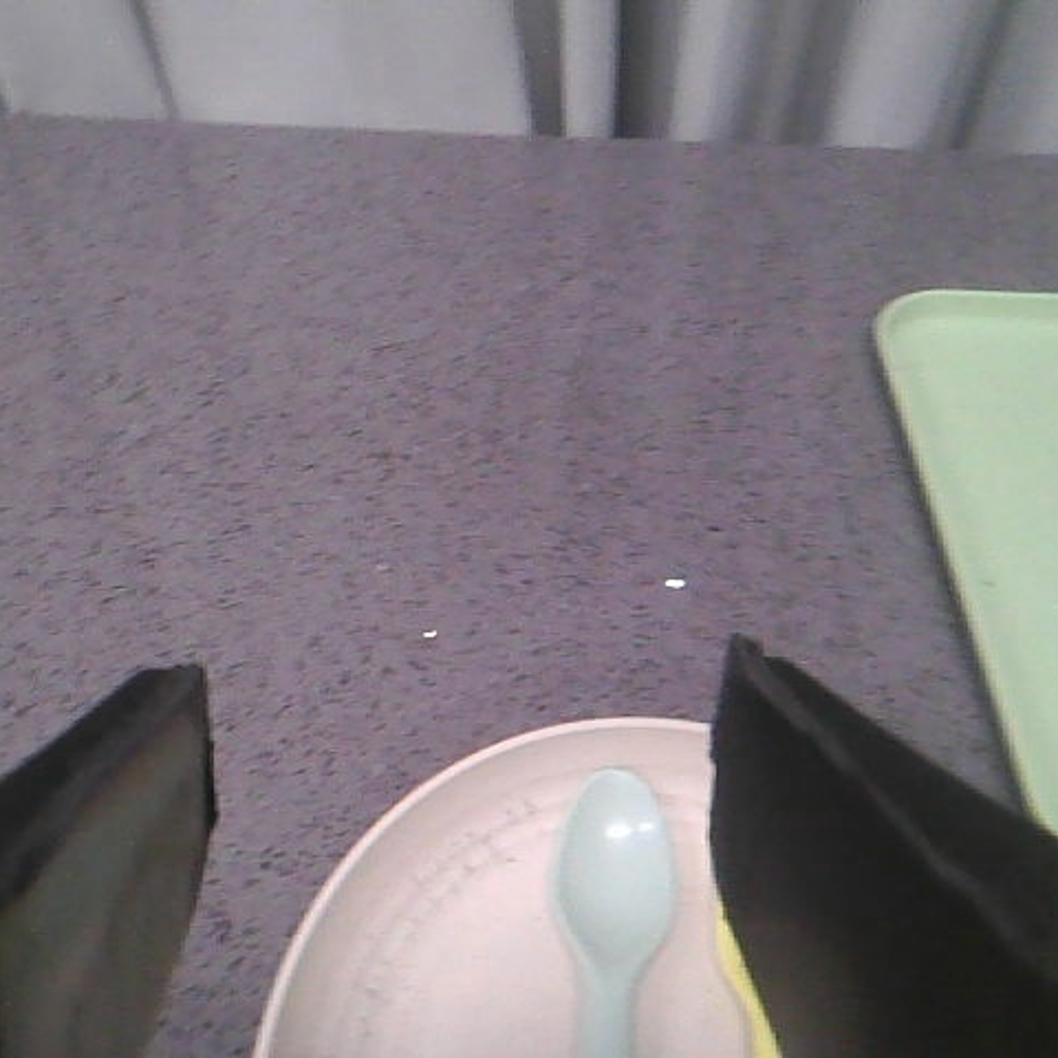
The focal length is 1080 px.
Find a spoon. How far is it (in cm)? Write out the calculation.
Pixel: (616, 882)
Edges: (556, 912), (673, 912)
Size in pixels = 673 − 556 = 117 px
Real size ≈ 3.1 cm
Depth = focal length × real size / size in pixels = 1080 × 3.1 / 117 = 28.6 cm
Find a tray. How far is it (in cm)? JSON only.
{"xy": [1052, 552], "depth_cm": 37.6}
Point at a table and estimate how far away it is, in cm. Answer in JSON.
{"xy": [300, 395], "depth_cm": 43.6}
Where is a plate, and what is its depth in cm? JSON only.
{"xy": [455, 924], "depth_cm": 29.6}
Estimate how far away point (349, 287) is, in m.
0.484
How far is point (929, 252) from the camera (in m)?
0.497
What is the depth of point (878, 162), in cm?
55.1
